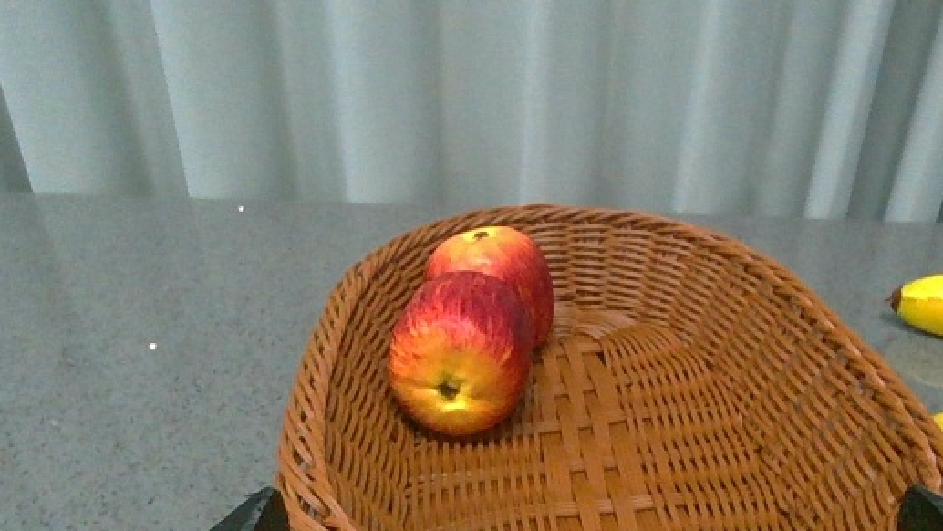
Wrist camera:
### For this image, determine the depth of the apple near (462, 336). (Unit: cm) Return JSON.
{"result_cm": 31}

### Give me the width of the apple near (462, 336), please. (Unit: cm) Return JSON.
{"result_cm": 6}

